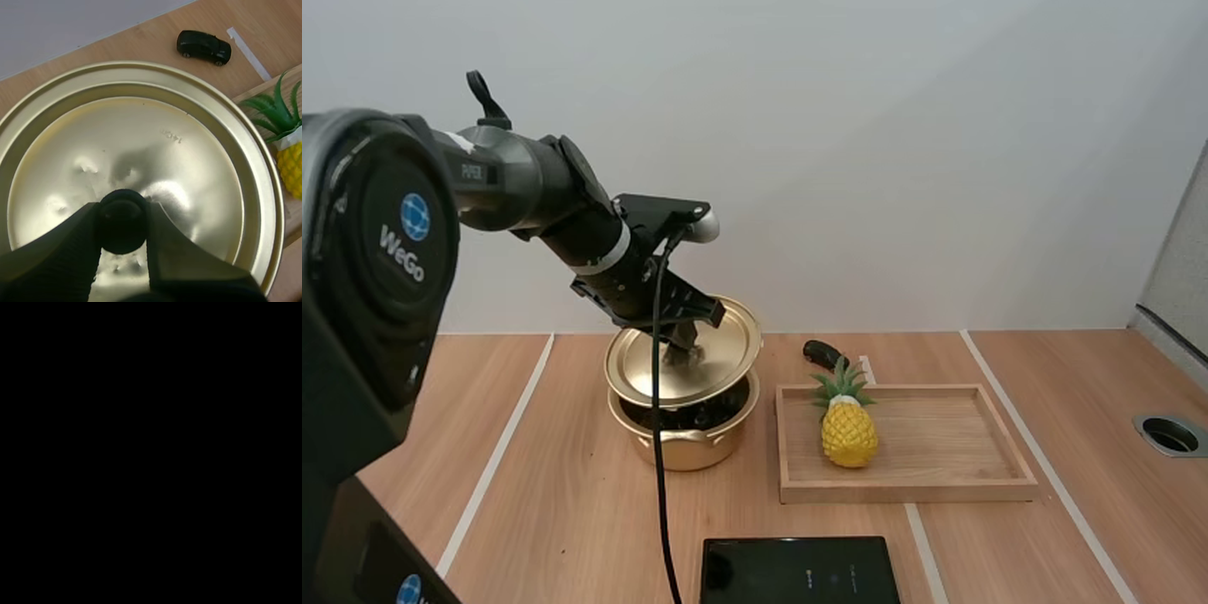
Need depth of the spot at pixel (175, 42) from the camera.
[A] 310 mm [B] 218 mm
[A] 310 mm
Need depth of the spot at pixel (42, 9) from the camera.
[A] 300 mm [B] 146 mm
[A] 300 mm
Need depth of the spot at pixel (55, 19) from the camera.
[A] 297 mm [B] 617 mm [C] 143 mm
[A] 297 mm
